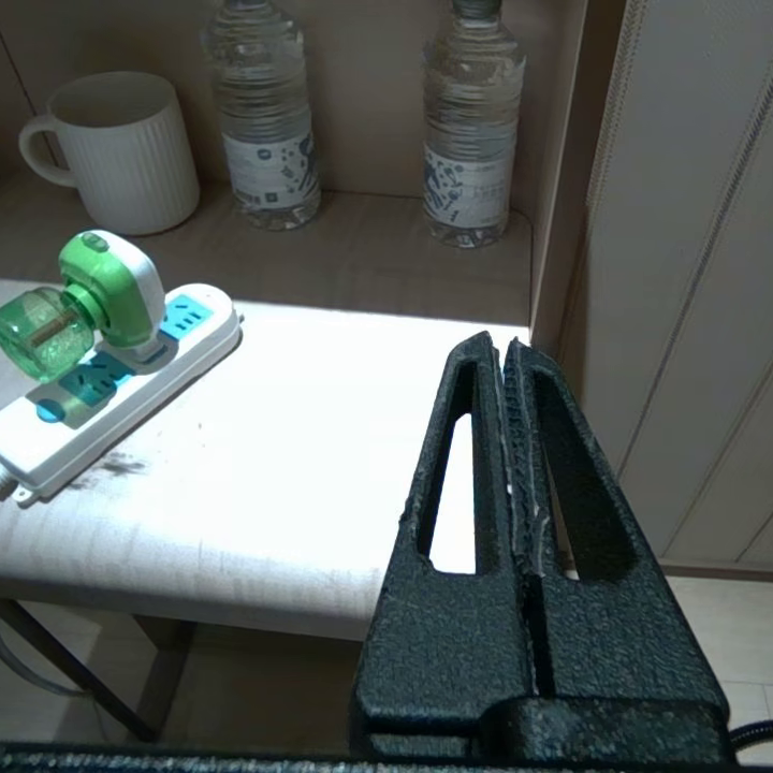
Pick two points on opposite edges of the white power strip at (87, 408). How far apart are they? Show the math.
True size ≈ 17.5 cm
Opposite edges: (4, 467), (232, 308)
Size in pixels = √((232 - 4)² + (467 - 308)²) = 278 px
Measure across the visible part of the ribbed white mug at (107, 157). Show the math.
True size ≈ 13.1 cm
Opposite edges: (39, 174), (187, 138)
Size in pixels = √((187 - 39)² + (174 - 138)²) = 152 px
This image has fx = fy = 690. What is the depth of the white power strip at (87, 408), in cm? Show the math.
Distance from the camera = focal length × true size / size in pixels = 690 × 17.5 / 278 = 43.4 cm
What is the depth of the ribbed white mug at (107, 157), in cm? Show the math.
Distance from the camera = focal length × true size / size in pixels = 690 × 13.1 / 152 = 59.5 cm
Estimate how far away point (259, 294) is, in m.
0.560
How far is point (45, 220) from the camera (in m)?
0.620
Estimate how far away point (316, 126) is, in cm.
60.3
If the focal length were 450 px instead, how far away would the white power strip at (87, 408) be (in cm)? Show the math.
Distance from the camera = focal length × true size / size in pixels = 450 × 17.5 / 278 = 28.3 cm
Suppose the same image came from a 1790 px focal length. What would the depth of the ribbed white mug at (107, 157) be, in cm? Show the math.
Distance from the camera = focal length × true size / size in pixels = 1790 × 13.1 / 152 = 154.3 cm
